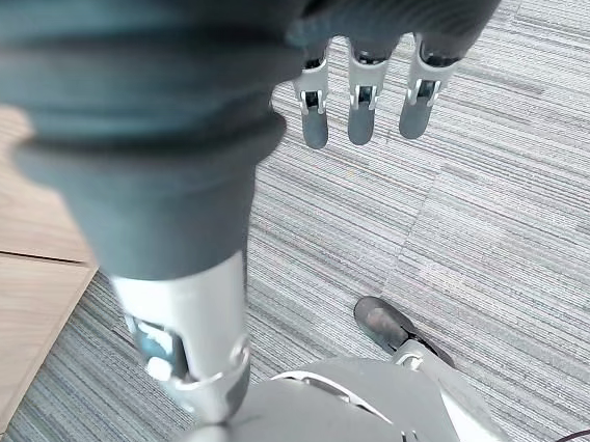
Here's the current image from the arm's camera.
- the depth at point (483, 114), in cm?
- 60.1 centimetres
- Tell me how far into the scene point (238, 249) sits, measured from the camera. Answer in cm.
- 6.9 centimetres
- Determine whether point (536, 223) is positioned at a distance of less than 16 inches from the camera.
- no
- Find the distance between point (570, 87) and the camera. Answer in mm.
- 571 millimetres
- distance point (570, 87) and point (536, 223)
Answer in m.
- 0.248 metres
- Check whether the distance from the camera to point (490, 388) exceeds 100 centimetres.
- no
